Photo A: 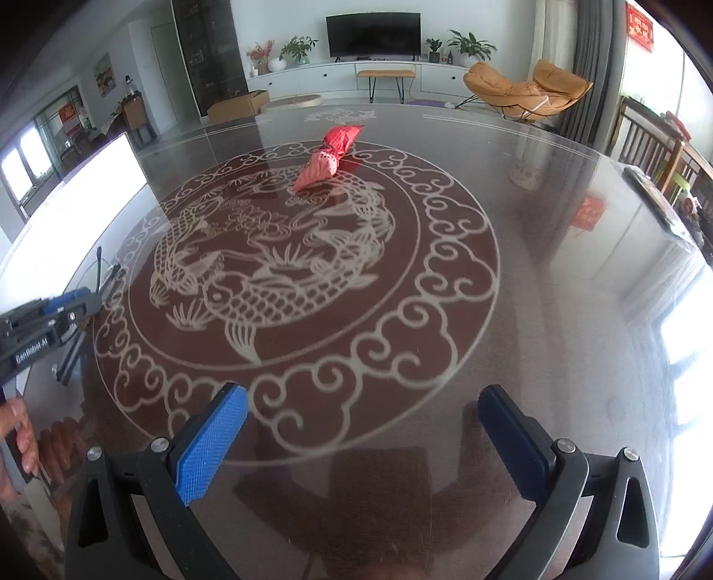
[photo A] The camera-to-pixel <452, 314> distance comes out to 0.144 meters.
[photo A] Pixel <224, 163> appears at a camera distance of 0.286 meters.
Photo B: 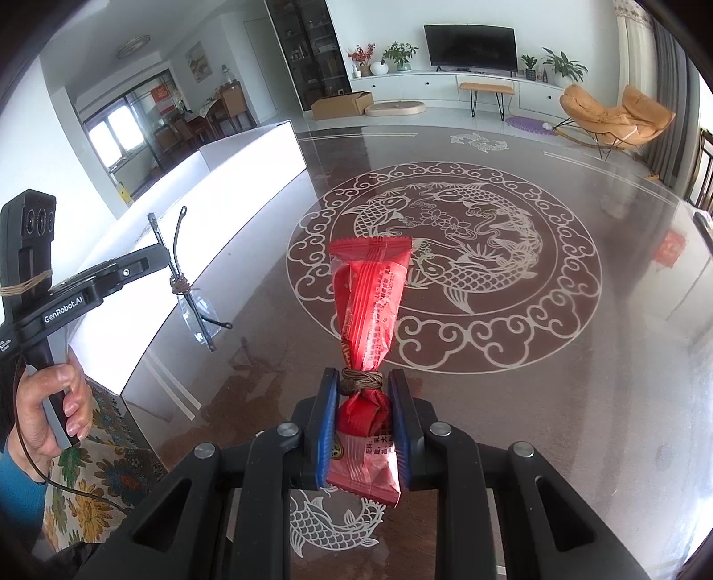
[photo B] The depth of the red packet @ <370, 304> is 0.109 meters.
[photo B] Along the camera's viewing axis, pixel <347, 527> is 0.136 meters out.
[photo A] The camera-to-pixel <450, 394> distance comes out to 0.120 meters.
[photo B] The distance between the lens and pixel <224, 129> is 3.447 meters.
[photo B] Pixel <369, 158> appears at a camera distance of 0.434 meters.
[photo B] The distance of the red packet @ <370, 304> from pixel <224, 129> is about 4.996 meters.
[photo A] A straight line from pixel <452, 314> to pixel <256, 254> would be 0.134 meters long.
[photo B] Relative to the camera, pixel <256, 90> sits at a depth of 3.153 meters.
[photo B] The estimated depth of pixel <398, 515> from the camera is 0.136 meters.
